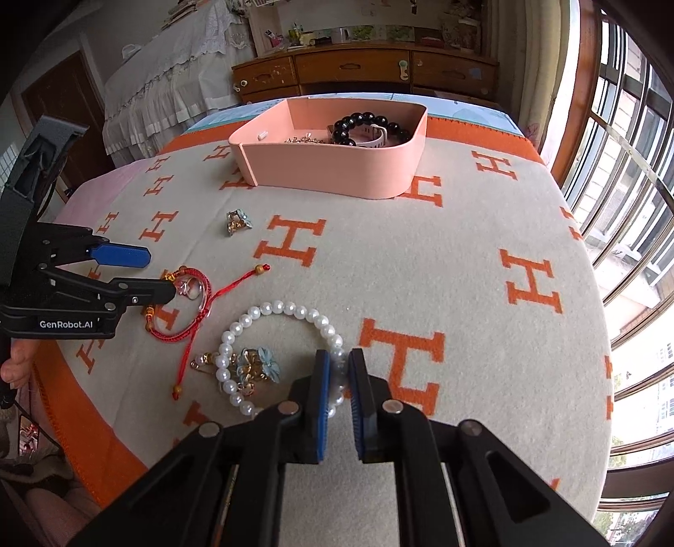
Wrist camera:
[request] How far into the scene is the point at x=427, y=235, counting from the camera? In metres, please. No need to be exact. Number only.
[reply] 0.17
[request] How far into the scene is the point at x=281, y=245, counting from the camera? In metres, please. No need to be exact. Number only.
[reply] 0.18
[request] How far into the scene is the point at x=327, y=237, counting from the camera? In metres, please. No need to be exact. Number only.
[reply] 0.18
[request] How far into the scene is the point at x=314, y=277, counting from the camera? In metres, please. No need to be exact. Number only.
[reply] 0.16
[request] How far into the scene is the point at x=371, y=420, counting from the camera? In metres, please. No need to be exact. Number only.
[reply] 0.07
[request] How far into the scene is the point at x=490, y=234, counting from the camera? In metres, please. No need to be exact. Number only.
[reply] 0.16
